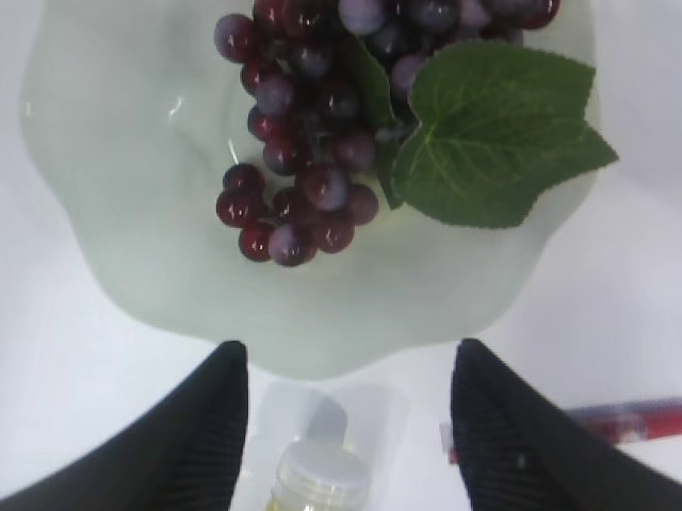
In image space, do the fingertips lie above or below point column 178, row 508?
Above
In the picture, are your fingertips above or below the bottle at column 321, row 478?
Above
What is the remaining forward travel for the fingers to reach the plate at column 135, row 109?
13.4 centimetres
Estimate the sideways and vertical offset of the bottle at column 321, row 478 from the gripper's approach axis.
Left: 1.1 centimetres; down: 9.7 centimetres
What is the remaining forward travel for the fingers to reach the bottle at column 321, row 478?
6.5 centimetres
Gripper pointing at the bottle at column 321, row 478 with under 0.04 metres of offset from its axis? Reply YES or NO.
NO
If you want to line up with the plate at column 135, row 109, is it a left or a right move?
Left
